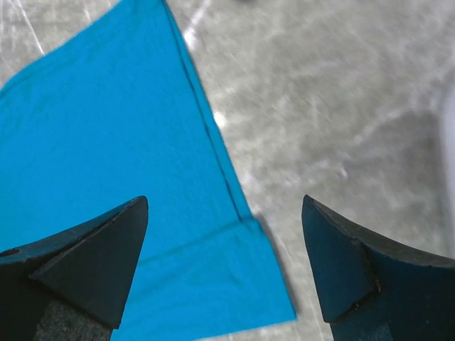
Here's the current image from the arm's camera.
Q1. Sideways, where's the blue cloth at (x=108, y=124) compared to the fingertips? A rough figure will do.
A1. Left 12 centimeters

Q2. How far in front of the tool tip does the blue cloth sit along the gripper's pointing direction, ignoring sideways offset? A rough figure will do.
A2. 13 centimeters

